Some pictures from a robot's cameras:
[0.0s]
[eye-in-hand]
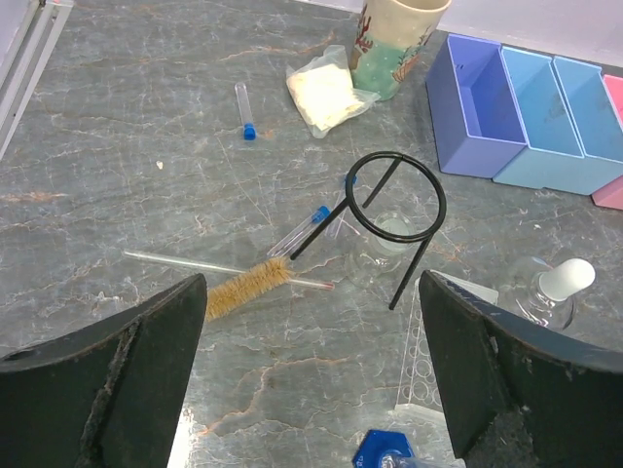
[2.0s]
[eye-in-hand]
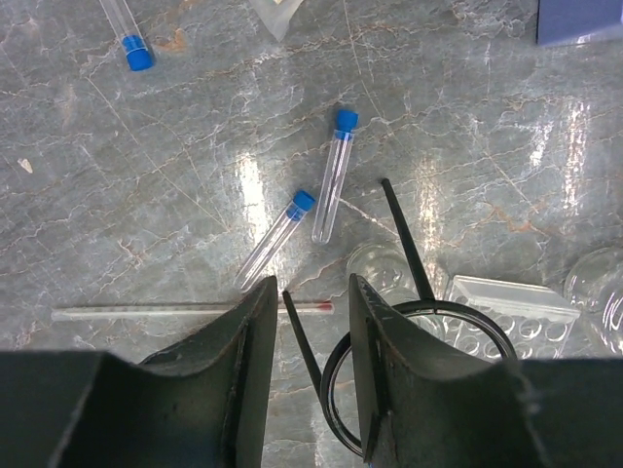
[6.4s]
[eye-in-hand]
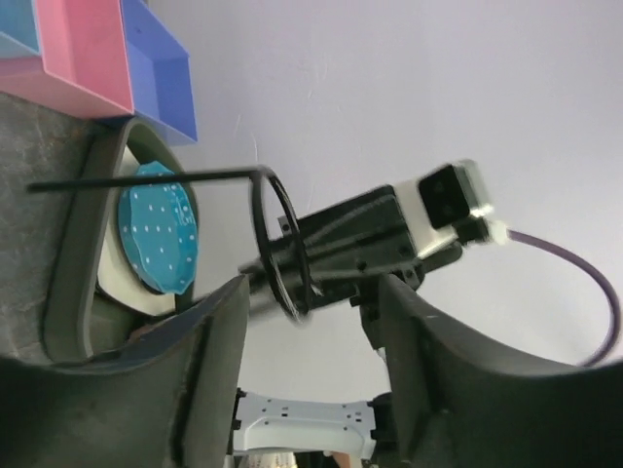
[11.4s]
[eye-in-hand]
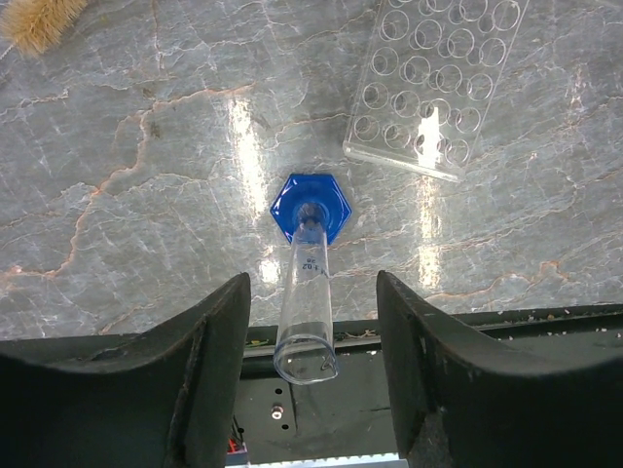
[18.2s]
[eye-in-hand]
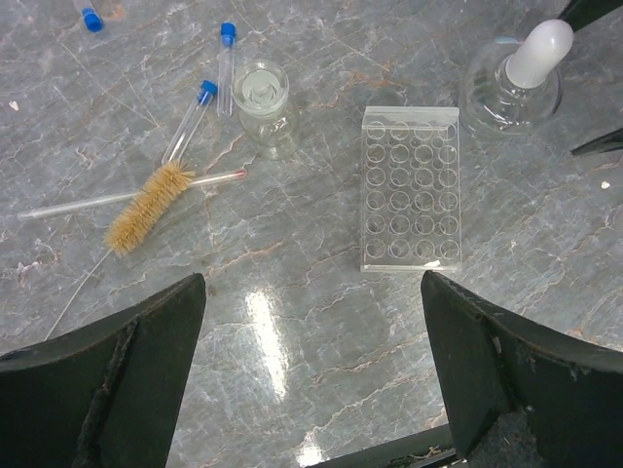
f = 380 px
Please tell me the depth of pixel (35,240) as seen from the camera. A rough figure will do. 0.33 meters
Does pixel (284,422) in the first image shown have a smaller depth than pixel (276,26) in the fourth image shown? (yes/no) no
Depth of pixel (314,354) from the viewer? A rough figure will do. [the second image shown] 0.29 meters
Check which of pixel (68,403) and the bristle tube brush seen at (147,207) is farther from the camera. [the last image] the bristle tube brush seen at (147,207)
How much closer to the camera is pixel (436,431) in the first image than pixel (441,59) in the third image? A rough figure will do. 0.39 meters
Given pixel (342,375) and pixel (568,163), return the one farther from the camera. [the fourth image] pixel (342,375)
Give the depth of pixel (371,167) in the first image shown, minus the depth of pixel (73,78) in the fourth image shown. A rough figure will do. 0.22 meters
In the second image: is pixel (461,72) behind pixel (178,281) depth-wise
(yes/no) no
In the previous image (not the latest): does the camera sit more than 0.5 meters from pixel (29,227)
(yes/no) no
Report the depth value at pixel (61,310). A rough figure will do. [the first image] 0.33 meters
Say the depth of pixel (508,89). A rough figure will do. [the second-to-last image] 0.25 meters
